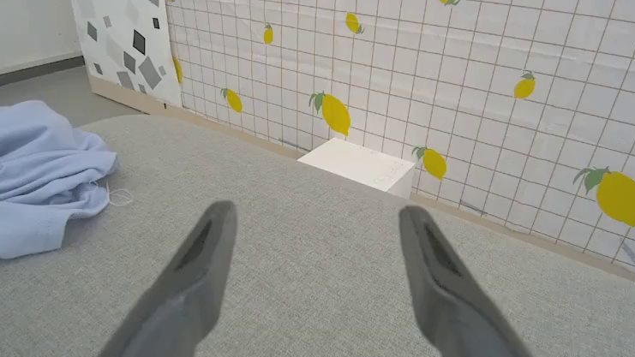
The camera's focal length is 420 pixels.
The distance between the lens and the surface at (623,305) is 31.2 cm.
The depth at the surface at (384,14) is 85.8 cm.
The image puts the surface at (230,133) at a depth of 127.6 cm.
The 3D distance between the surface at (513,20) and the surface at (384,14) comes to 24.4 cm.
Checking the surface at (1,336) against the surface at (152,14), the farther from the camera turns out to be the surface at (152,14).
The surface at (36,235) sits 30.9 cm from the camera.
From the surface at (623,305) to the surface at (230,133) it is 110.4 cm.
